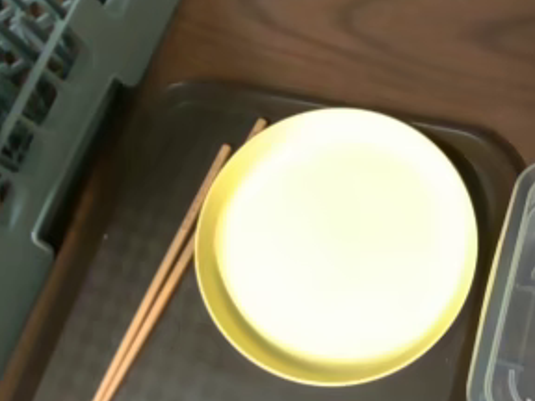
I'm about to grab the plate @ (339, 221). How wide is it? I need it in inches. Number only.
7.3
